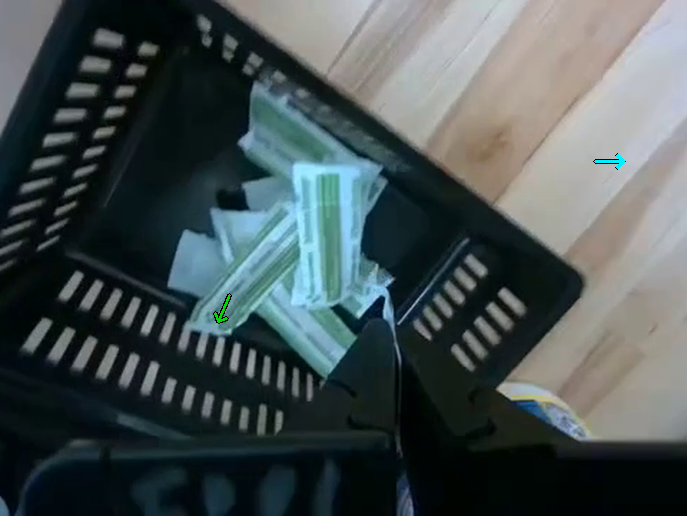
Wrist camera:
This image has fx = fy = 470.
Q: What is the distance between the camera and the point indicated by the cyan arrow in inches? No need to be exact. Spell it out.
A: seven inches
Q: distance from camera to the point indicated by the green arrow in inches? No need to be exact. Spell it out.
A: seven inches
